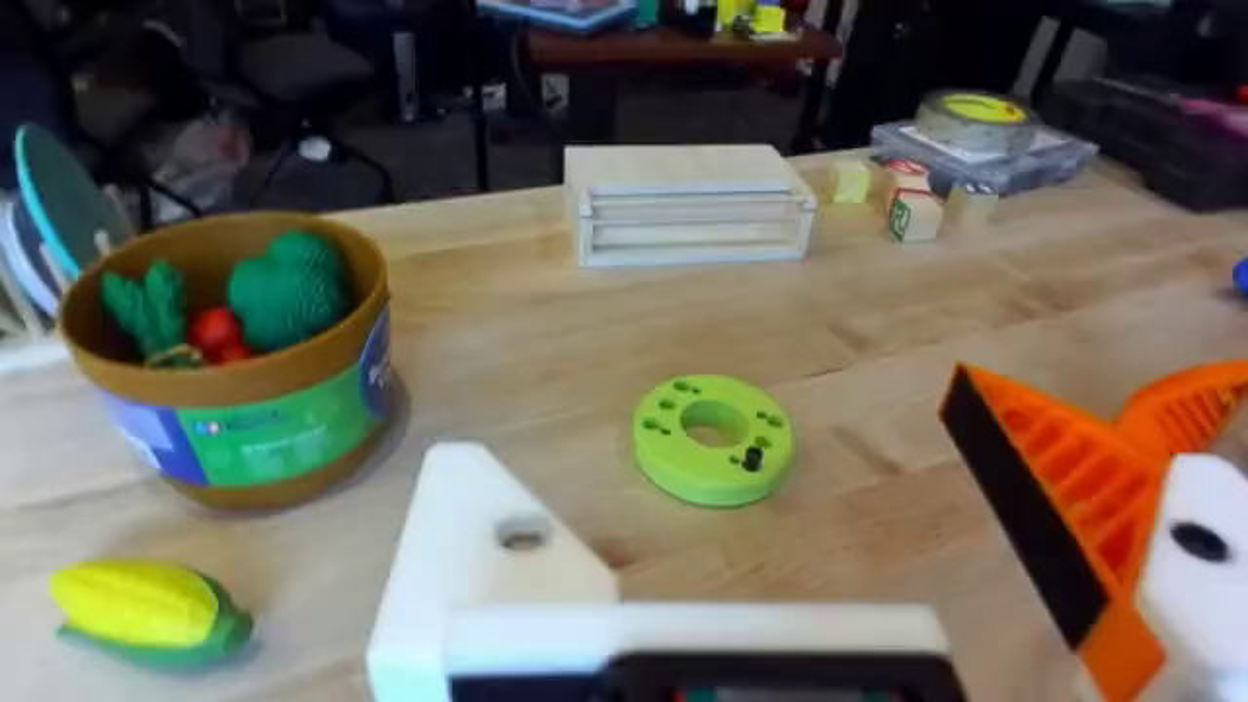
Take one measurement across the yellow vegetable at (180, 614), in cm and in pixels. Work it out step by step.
Real span ≈ 7.5 cm
Opposite edges: (63, 614), (248, 614)
Span in pixels = 248 - 63 = 185 px
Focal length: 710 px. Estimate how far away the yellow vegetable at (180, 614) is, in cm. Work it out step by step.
Distance = focal length * real span / span in pixels = 710 * 7.5 / 185 = 28.8 cm
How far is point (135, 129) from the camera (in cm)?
185.2
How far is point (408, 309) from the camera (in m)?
0.494
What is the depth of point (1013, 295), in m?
0.548
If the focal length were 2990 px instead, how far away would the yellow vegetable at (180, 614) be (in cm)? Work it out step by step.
Distance = focal length * real span / span in pixels = 2990 * 7.5 / 185 = 121.2 cm
